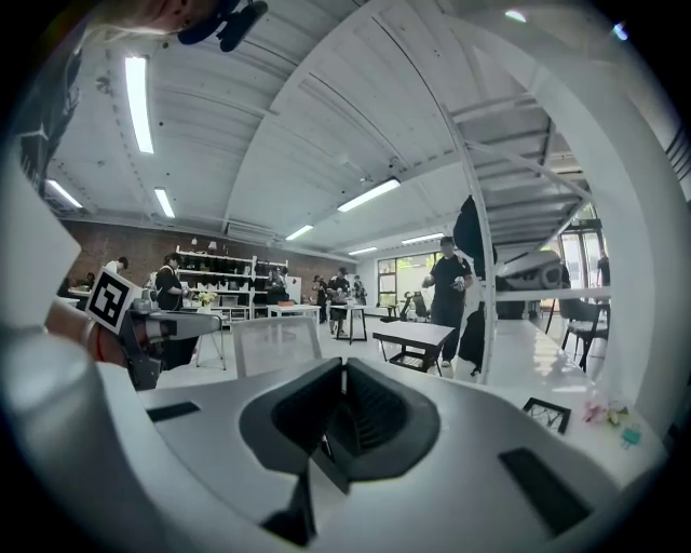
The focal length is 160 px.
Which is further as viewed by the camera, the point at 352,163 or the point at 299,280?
the point at 299,280

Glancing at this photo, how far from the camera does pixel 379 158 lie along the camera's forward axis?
2.037 meters

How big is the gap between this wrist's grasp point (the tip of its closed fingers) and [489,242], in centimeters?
63.8

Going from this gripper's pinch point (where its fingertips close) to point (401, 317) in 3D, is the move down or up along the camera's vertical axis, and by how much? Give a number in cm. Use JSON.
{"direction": "down", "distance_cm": 80.9}

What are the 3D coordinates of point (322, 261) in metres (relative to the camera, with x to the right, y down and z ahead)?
(-0.910, -0.576, 5.664)

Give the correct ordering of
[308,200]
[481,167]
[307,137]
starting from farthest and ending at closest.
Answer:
[308,200] > [307,137] > [481,167]

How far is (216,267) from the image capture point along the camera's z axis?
3.514 meters

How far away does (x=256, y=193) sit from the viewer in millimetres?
2766

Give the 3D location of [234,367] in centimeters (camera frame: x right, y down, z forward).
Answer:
(-155.1, 122.8, 179.2)

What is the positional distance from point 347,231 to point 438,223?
2607mm

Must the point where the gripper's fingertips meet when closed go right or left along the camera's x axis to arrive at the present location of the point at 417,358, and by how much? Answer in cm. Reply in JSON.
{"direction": "right", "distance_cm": 80.2}

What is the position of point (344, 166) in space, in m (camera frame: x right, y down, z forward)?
(-0.048, -1.738, 2.239)

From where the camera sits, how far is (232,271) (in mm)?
3784

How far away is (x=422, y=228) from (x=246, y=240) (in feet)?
16.378

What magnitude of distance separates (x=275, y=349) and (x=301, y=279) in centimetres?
458.3

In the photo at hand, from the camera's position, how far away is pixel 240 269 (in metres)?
3.946

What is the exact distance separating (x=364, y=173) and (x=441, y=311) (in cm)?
223.6

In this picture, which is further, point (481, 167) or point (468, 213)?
point (481, 167)

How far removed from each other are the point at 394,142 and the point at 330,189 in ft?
4.750

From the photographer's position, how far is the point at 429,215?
3694 mm

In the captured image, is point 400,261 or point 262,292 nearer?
point 262,292

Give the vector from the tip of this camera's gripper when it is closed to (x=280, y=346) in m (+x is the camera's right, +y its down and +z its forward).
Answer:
(-0.350, 0.305, 0.674)

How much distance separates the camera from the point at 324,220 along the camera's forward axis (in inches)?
145.24

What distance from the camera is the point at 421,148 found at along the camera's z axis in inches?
69.50

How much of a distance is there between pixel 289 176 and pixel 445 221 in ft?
11.961

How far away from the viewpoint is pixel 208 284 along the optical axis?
132.70 inches

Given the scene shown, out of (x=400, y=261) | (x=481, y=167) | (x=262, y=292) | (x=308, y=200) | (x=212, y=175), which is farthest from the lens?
(x=400, y=261)
